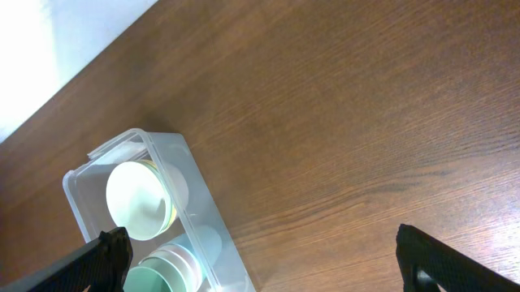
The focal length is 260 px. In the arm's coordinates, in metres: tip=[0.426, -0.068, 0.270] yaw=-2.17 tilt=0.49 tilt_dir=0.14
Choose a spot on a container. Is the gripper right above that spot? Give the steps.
Container: pixel (118, 151)
Spot straight below the gripper: (329, 157)
Offset right in the image ≈ -0.301 m
Offset up in the image ≈ 0.004 m
Image right, in the arm's axes = (cos(yaw), sin(yaw)) = (cos(-2.17), sin(-2.17)) = (-0.564, -0.826)
Image up, in the arm's axes = (-sin(yaw), cos(yaw)) = (0.826, -0.564)
Move = offset right × image right + offset up × image up = -0.301 × (-0.564, -0.826) + 0.004 × (0.826, -0.564) = (0.173, 0.246) m
New position = tip + move = (0.426, -0.068) + (0.173, 0.246) = (0.599, 0.178) m
Distance to move = √(0.173² + 0.246²) = 0.301 m
Lined up (within 0.02 m)? 0.301 ≥ 0.02, so no
